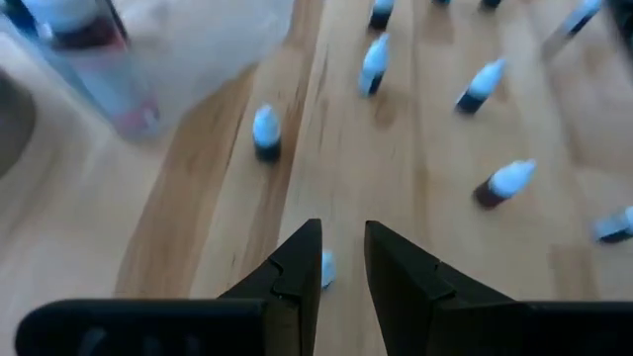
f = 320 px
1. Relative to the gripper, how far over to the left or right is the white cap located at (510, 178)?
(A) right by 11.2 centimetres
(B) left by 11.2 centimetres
(A) right by 11.2 centimetres
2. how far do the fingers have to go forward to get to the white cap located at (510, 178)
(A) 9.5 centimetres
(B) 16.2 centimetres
(A) 9.5 centimetres
